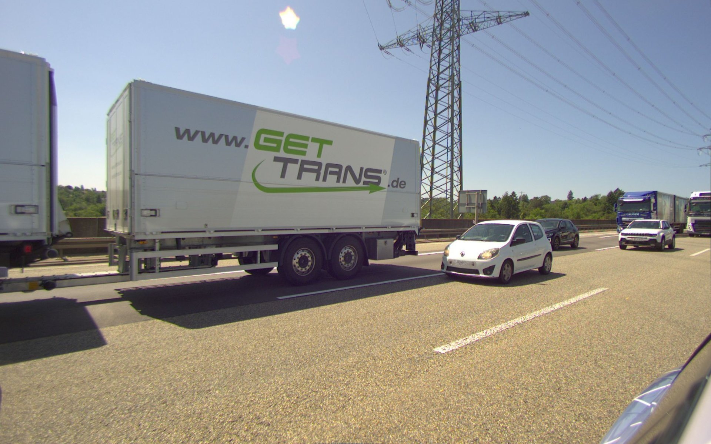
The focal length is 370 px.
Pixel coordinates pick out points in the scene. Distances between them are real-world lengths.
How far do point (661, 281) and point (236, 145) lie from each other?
10.1 meters

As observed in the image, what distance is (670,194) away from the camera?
114 ft

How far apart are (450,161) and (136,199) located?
60.8m

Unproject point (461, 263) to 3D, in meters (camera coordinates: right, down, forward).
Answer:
(2.62, 1.04, 8.65)

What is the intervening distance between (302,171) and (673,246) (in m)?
22.2

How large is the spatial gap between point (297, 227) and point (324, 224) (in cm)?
72

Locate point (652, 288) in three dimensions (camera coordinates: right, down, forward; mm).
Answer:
(6620, 1486, 8067)

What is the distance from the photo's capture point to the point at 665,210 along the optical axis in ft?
109

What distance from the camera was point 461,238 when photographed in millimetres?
9876

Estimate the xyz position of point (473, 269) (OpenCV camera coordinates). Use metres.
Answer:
(2.91, 1.17, 8.73)

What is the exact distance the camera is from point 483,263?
332 inches

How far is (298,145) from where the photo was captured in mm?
7956

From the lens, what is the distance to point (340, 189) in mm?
8724

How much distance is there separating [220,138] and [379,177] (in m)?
4.20

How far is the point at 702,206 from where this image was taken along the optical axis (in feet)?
105

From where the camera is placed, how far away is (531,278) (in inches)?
366

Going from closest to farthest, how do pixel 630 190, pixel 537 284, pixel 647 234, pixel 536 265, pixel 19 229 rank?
1. pixel 19 229
2. pixel 537 284
3. pixel 536 265
4. pixel 647 234
5. pixel 630 190

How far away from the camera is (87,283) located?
21.2ft

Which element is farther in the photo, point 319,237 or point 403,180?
point 403,180

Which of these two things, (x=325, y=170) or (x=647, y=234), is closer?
(x=325, y=170)

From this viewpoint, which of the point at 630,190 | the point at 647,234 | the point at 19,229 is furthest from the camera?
the point at 630,190

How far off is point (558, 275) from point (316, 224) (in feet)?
21.6

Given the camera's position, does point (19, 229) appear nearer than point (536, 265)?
Yes
